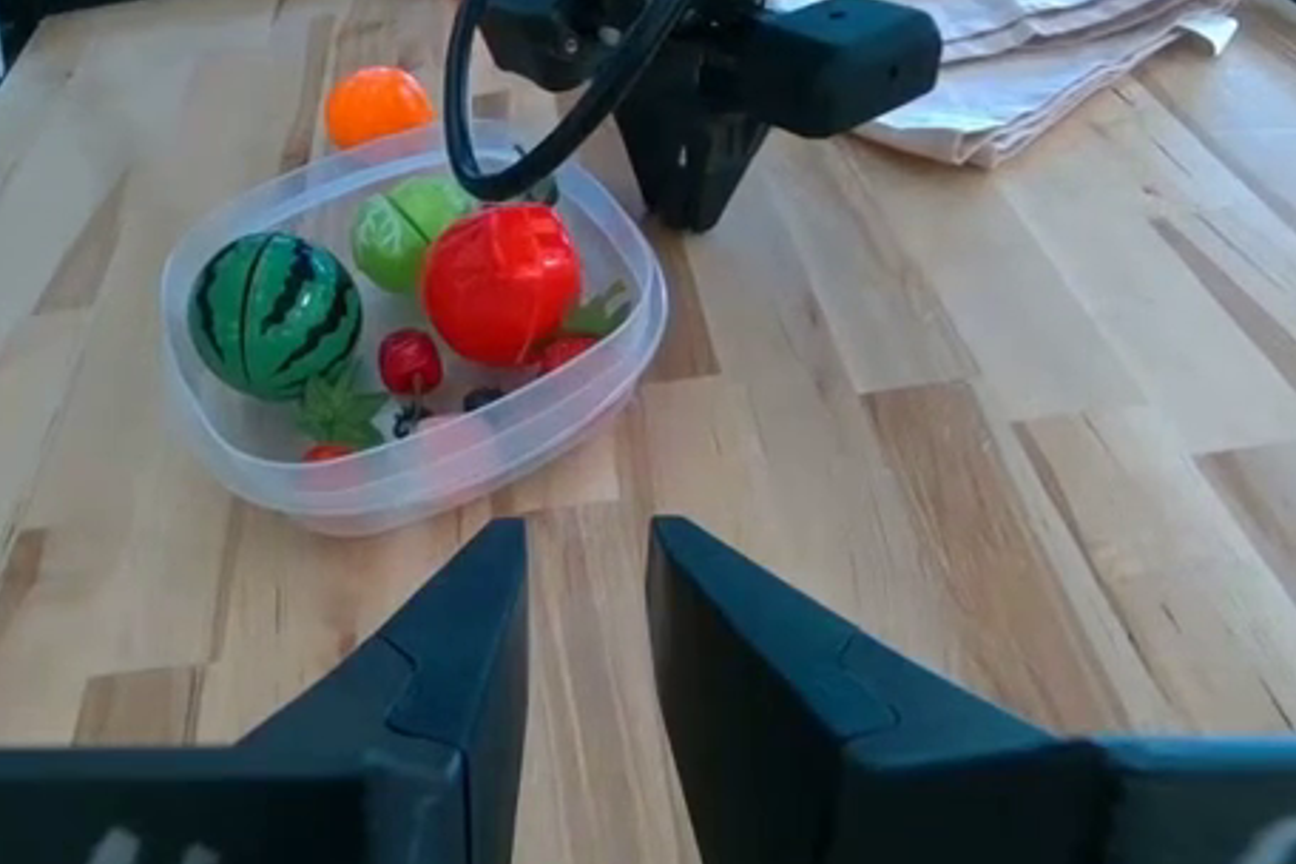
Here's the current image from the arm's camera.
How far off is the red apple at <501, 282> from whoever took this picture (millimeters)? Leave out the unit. 304
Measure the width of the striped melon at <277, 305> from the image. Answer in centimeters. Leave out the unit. 5.7
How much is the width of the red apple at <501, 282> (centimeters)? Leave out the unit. 5.8
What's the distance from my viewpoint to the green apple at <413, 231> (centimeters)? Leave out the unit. 33.8
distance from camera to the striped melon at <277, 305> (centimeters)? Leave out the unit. 30.3
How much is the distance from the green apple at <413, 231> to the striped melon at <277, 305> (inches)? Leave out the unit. 2.4
